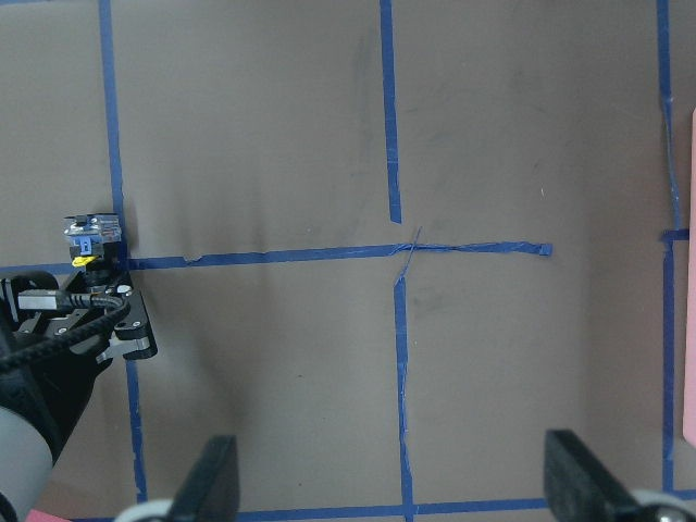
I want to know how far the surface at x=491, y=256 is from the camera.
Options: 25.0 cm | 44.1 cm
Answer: 44.1 cm
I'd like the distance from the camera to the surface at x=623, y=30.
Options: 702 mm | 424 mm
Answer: 424 mm
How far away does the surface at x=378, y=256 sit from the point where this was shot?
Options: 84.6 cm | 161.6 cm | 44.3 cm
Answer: 44.3 cm
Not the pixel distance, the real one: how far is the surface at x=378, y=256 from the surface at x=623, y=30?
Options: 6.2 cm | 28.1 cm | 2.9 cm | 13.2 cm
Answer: 28.1 cm
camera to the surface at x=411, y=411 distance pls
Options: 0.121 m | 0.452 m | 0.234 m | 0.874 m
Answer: 0.452 m
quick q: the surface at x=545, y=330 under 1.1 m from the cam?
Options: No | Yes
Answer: Yes
